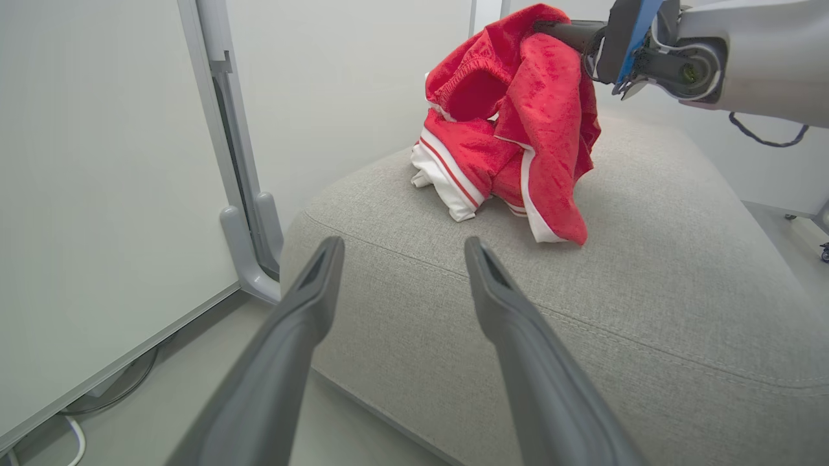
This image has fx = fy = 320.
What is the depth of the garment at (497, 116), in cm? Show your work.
Physical size ≈ 17.7 cm
Edge pixels: (430, 108), (600, 130)
Size in pixels = √((600 − 430)² + (130 − 108)²) = 171 px
Distance = focal length × physical size / size in pixels = 320 × 17.7 / 171 = 33.1 cm
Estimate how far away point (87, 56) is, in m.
0.36
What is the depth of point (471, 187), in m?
0.30
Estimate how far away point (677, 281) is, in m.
0.25
